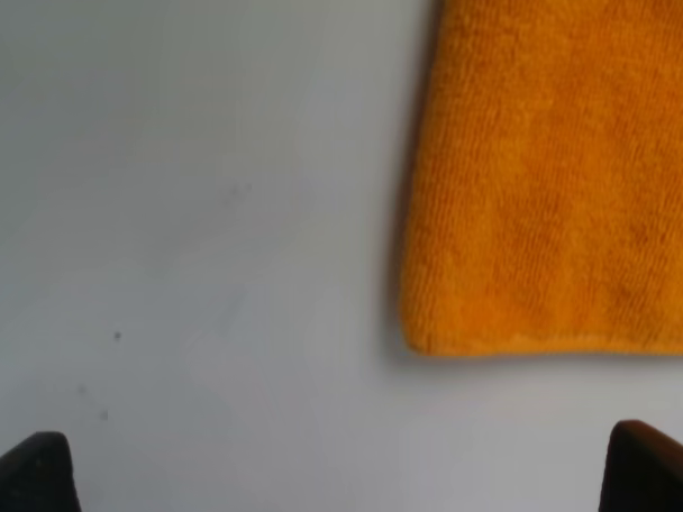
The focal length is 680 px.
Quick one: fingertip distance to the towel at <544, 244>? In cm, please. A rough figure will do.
11 cm
